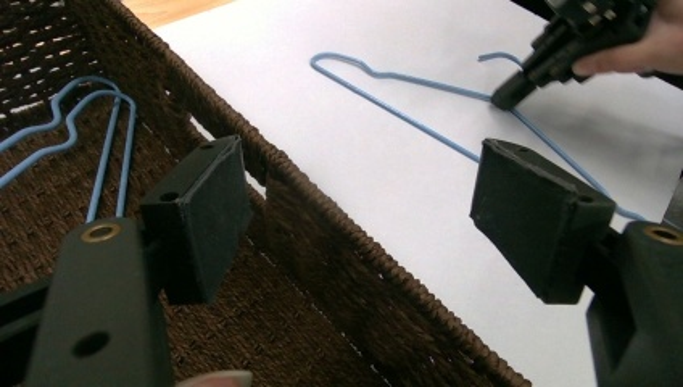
line length the surface at (575, 141) to the surface at (70, 312): 44.3 centimeters
nearer item, the surface at (74, 42) vs the surface at (411, 20): The surface at (74, 42)
the surface at (279, 294) distance from viewpoint: 23.3 centimeters
the surface at (575, 141) rearward offset from the surface at (160, 362): 32.4 centimeters
